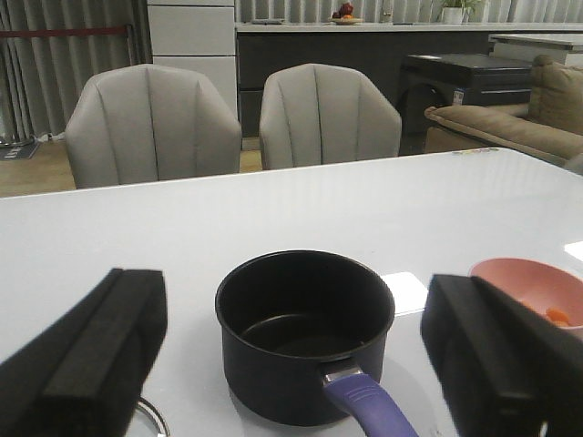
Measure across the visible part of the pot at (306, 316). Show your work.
Actual span ≈ 14.7 cm
Opposite edges: (223, 360), (384, 338)
Apparent span = √((384 − 223)² + (360 − 338)²) = 162 px
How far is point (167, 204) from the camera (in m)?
0.823
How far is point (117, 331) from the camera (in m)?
0.087
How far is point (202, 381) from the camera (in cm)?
44.0
